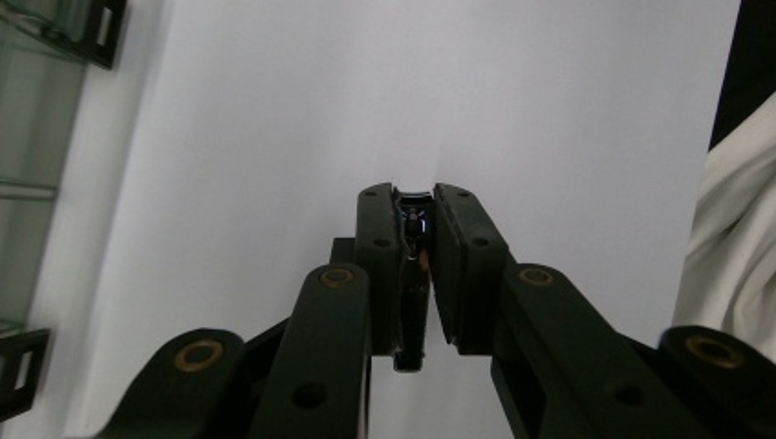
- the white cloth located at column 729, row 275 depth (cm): 21.5
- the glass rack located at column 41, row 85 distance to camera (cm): 13.7
